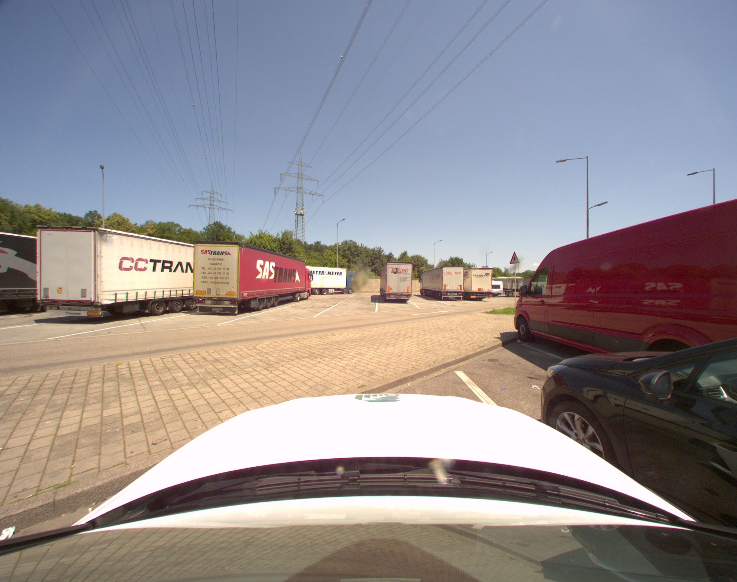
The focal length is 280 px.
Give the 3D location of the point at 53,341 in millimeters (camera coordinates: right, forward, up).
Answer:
(-9766, 8416, -1580)

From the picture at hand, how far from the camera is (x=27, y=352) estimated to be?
6842 millimetres

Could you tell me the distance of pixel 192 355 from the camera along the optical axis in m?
5.75

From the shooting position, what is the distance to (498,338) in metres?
7.88

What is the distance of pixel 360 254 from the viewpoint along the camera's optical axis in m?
57.7

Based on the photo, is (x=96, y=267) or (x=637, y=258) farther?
(x=96, y=267)

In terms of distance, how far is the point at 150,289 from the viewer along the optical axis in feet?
46.4

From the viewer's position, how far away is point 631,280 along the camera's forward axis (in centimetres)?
435

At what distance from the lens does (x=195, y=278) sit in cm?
1513

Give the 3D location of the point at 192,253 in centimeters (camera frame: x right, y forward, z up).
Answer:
(-971, 1477, 189)

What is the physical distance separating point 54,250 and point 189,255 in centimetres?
579

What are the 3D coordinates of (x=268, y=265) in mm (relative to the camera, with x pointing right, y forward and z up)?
(-7249, 19050, 1624)

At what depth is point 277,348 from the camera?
647 cm

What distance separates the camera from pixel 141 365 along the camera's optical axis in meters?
5.05

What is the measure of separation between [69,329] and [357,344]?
464 inches

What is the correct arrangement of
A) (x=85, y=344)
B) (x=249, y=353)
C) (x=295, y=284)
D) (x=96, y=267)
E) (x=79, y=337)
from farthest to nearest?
(x=295, y=284) → (x=96, y=267) → (x=79, y=337) → (x=85, y=344) → (x=249, y=353)

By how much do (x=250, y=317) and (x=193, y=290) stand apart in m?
3.51

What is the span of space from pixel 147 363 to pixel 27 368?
250cm

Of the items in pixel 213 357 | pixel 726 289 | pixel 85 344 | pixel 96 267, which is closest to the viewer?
pixel 726 289

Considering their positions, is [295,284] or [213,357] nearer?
[213,357]

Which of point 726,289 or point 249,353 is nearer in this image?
point 726,289

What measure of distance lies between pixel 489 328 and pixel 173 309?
16628 millimetres

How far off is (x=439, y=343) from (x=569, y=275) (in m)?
3.26
